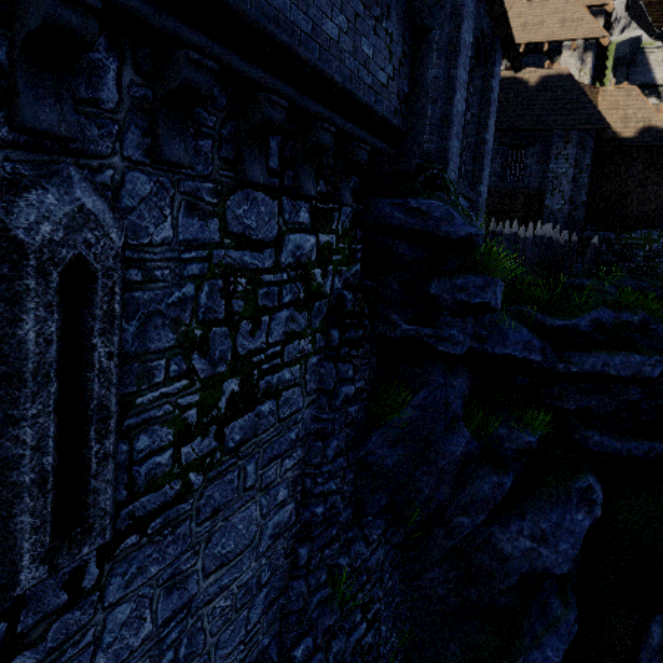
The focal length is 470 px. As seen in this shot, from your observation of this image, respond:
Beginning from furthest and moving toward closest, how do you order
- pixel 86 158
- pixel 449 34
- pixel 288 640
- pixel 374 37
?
pixel 449 34, pixel 288 640, pixel 374 37, pixel 86 158

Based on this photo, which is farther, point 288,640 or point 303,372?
point 288,640

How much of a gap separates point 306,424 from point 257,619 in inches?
95.5

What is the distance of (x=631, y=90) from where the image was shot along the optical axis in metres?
20.3

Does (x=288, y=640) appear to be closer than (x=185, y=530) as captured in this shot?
No

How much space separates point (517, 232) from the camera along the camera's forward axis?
587 inches

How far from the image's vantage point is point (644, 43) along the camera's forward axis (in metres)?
60.4

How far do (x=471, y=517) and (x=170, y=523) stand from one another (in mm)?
7126

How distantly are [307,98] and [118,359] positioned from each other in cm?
321

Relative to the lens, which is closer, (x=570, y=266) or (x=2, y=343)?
(x=2, y=343)

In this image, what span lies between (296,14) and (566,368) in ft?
33.5

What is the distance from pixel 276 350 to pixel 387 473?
4.00 m

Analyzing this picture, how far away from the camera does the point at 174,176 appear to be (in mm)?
3950

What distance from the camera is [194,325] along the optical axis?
4482 mm

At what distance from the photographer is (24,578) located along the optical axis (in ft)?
11.2

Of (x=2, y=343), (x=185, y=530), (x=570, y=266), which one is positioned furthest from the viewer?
(x=570, y=266)

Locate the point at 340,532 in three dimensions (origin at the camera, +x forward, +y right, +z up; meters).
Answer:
(7.78, 0.18, -3.10)

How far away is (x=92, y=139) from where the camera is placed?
328cm

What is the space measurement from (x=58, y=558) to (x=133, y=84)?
3388 mm

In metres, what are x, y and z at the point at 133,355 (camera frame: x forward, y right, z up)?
(3.96, -1.56, -0.16)

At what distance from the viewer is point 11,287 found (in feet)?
9.79

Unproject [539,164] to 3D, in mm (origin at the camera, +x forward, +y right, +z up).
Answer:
(18793, 8869, 7110)

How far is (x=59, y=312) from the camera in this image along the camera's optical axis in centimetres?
323
